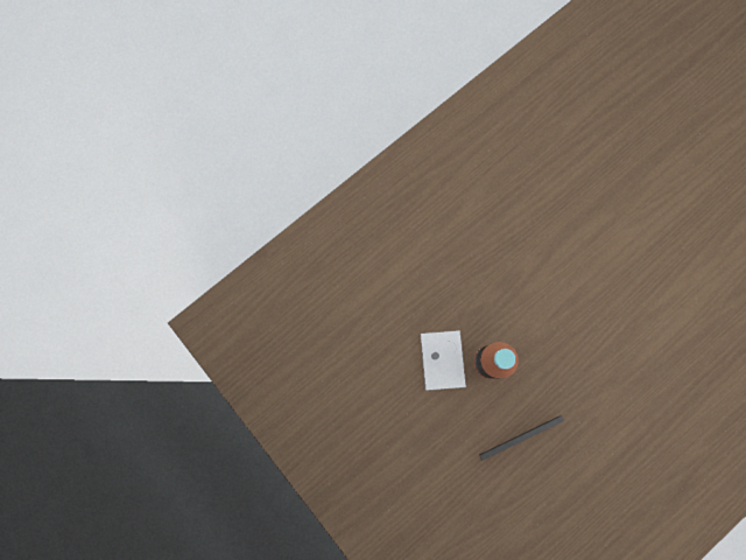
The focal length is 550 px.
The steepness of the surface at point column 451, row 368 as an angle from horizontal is 0 deg.
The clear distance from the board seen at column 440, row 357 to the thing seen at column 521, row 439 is 0.11 m.
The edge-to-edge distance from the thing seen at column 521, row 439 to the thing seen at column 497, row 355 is 0.10 m.
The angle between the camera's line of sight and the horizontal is 79 deg.
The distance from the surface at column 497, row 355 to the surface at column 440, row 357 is 0.14 m.
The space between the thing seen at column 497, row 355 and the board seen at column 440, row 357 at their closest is 0.02 m.
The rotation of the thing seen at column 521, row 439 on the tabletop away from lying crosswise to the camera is 25 deg.
